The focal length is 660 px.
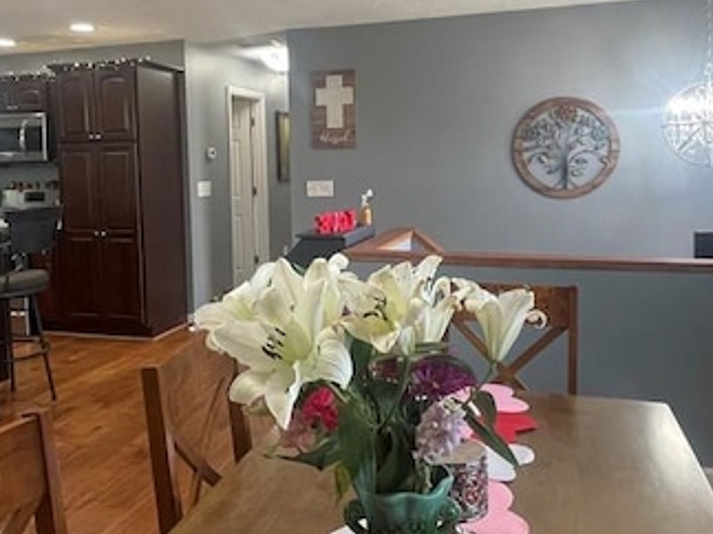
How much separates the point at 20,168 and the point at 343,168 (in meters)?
2.74

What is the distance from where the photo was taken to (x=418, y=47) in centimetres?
483

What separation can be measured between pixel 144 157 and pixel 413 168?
2.06 m

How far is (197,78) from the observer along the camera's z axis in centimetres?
553

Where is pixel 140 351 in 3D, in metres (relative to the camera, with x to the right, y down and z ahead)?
(-1.59, 0.60, 4.91)

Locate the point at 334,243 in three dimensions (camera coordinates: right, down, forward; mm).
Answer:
(-116, -130, 3345)

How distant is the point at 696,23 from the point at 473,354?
119 inches

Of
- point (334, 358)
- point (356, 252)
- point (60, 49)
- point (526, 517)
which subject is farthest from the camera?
point (60, 49)

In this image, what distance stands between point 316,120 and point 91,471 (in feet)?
9.97

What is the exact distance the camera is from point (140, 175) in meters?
4.96

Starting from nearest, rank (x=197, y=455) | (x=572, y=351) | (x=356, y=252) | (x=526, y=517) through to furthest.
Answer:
(x=526, y=517)
(x=197, y=455)
(x=572, y=351)
(x=356, y=252)

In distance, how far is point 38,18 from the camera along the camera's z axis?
4.39 metres

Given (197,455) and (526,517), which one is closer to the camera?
(526,517)

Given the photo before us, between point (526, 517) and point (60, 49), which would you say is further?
point (60, 49)

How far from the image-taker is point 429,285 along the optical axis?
892 mm

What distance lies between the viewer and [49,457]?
3.40ft

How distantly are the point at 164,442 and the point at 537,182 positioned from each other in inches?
156

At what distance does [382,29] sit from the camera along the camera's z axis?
4.87 meters

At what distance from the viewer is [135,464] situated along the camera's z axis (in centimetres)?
311

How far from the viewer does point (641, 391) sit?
2.80m

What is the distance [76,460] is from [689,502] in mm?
2735

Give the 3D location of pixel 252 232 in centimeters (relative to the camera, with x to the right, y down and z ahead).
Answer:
(-109, -38, 686)

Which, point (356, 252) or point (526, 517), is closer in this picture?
point (526, 517)
